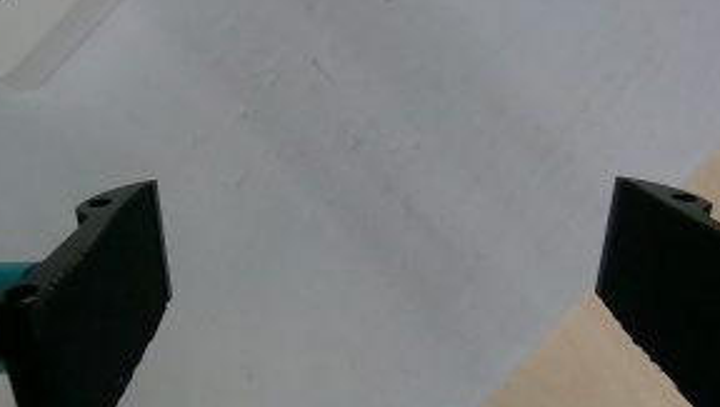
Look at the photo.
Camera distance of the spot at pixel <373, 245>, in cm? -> ~27.7 cm
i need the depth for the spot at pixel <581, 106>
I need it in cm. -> ~29.0 cm
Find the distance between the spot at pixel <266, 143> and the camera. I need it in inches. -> ~10.5 in
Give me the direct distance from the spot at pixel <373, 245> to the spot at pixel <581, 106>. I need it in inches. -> ~5.2 in
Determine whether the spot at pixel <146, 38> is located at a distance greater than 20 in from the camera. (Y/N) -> N
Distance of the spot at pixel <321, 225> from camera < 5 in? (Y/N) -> N
